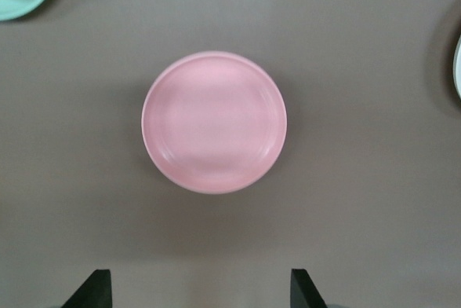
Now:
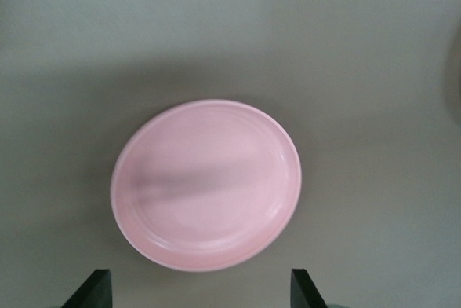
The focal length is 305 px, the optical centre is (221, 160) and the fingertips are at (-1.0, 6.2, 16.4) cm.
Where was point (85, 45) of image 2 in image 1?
[139, 4]
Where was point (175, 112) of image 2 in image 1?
[197, 58]
